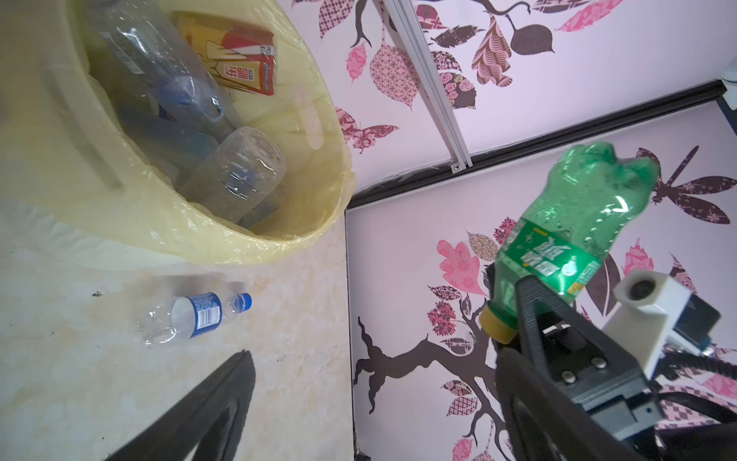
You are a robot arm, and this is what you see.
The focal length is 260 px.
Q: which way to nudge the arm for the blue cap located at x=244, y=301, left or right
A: left
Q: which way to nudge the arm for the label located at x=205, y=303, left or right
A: left
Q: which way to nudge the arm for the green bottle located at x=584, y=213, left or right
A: right
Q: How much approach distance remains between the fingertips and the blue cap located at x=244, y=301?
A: 29.2cm
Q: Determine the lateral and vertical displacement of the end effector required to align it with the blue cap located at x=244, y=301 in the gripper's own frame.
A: 22.6cm left, 24.2cm down
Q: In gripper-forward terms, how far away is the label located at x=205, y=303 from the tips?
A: 23.6cm
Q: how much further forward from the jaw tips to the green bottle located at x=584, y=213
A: 11.3cm
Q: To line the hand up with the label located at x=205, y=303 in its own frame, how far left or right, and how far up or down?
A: 24.9cm left, 19.2cm down
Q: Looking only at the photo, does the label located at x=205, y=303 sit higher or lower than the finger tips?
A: higher
